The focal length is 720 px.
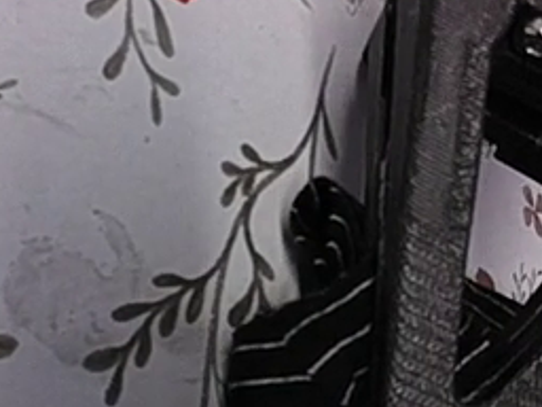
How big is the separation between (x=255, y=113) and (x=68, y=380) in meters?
0.059

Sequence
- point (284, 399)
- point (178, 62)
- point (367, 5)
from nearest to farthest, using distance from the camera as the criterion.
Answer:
point (284, 399) → point (178, 62) → point (367, 5)

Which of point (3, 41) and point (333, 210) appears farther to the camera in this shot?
point (333, 210)

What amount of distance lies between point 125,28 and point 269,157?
3.5 cm

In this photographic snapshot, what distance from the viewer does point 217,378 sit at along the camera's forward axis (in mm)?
112

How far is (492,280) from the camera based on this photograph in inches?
6.65

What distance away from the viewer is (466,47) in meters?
0.088

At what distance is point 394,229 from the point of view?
9.2 cm

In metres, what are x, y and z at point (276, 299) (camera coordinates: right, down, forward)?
(0.001, 0.017, 0.124)

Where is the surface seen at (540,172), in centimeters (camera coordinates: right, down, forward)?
(4.6, -0.6, 11.7)

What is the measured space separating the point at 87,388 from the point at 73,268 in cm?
1.7

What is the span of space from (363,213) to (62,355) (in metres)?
0.066

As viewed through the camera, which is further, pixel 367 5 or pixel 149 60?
pixel 367 5

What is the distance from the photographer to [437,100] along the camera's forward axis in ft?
0.295

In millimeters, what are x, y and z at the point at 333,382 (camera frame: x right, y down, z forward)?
(9, 25, 98)

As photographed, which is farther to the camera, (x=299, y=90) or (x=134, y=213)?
(x=299, y=90)

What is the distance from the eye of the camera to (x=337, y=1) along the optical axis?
0.154m

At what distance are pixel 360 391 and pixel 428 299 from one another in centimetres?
1.7

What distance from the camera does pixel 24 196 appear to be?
9.9 cm

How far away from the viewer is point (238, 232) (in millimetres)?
122

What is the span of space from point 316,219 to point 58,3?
58mm

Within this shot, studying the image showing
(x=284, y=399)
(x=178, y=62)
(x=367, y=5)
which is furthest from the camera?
(x=367, y=5)

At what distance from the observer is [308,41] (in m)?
0.144
